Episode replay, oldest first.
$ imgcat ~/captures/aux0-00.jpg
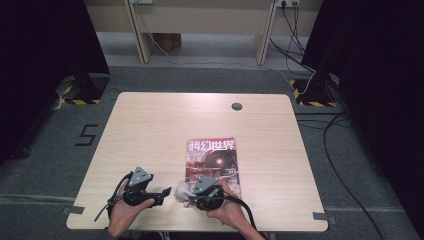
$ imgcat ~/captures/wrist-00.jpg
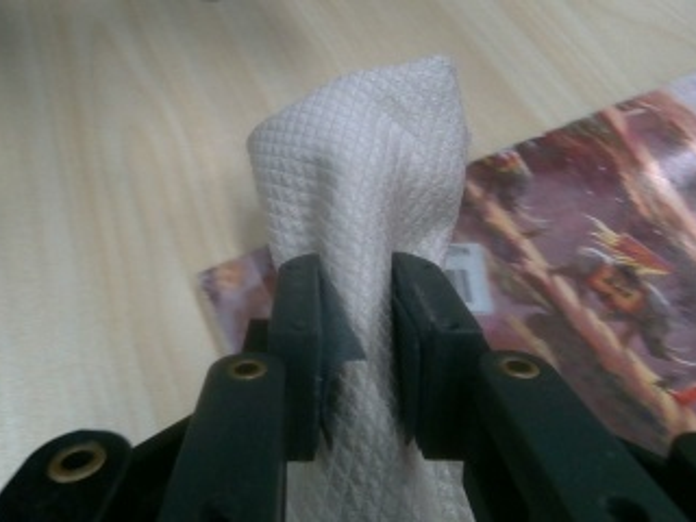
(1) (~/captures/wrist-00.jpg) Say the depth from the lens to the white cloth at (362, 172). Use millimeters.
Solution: Around 85 millimeters.
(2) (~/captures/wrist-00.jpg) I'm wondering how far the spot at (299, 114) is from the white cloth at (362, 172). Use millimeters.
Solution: Estimated: 19 millimeters.
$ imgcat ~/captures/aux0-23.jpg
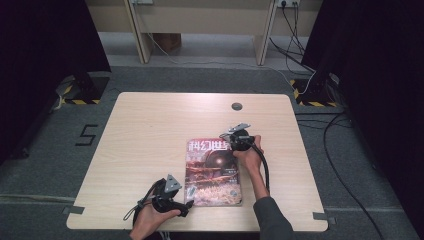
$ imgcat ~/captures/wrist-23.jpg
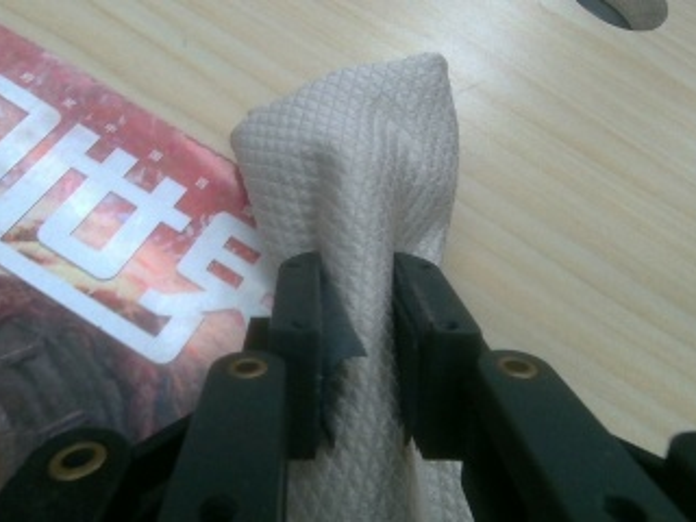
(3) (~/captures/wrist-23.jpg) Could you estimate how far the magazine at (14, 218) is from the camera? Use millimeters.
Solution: Approximately 105 millimeters.
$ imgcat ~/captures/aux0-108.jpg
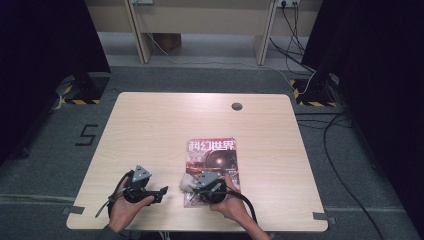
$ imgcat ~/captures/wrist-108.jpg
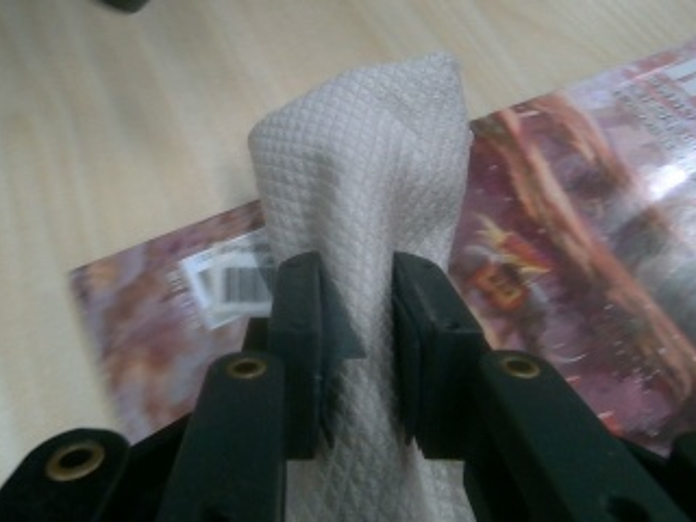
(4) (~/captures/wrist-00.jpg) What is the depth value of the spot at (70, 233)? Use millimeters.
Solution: About 125 millimeters from the camera.
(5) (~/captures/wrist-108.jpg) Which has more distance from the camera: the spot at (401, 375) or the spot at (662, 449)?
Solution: I'd go with the spot at (662, 449).
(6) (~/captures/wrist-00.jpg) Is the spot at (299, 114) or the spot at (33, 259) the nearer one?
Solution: The spot at (299, 114) is in front.
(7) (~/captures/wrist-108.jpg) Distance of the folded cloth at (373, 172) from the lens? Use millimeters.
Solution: Estimated at 85 millimeters.
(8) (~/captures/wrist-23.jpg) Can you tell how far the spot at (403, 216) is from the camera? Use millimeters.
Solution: Approximately 96 millimeters.
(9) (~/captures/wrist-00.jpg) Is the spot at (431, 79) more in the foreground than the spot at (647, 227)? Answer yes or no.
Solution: Yes
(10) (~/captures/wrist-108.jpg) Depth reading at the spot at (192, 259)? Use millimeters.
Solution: Depth: 115 millimeters.
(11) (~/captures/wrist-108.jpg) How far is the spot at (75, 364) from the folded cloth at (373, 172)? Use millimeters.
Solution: Somewhere around 81 millimeters.
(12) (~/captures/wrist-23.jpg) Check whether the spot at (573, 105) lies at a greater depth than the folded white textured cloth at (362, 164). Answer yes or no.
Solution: Yes
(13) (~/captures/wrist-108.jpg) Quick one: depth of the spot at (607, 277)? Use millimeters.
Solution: Around 134 millimeters.
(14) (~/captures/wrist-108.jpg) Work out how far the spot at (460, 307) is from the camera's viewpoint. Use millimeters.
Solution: Maybe 76 millimeters.
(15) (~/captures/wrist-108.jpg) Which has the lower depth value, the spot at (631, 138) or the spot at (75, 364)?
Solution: Should be the spot at (75, 364).
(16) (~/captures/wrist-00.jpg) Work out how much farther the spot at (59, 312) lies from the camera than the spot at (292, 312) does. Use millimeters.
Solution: About 43 millimeters.
